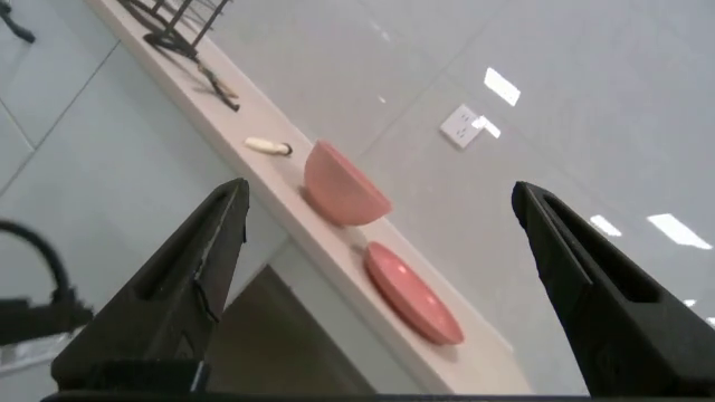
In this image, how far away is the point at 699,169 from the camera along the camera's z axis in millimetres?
794

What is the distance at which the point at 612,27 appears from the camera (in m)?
0.857

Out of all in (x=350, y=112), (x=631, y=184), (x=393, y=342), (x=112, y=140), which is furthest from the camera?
(x=350, y=112)

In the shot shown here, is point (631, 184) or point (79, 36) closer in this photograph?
point (79, 36)

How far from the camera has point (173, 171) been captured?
47.6cm

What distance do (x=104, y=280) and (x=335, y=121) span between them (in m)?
0.712

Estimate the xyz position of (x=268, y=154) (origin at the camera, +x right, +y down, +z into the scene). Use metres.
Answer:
(-0.133, -0.067, 0.558)

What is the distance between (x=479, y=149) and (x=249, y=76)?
0.733 m

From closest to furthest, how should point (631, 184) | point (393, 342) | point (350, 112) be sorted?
point (393, 342), point (631, 184), point (350, 112)

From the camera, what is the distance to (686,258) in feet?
2.597

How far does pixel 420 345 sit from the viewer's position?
38.9 cm

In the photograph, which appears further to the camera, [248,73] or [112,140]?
[248,73]

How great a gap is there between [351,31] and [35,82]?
0.753 meters

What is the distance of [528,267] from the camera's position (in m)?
0.878

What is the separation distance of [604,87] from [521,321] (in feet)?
1.930

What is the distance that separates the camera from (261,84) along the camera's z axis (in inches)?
44.67

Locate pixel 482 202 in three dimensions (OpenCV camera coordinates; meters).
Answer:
(0.317, 0.010, 0.921)

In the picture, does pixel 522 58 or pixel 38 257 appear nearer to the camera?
pixel 38 257

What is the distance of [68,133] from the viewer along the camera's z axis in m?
0.542

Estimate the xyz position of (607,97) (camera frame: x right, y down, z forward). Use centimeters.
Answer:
(59.0, -23.7, 85.3)

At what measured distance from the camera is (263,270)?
432 millimetres

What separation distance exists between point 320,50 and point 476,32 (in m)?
0.442

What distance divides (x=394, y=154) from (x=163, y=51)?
601 mm
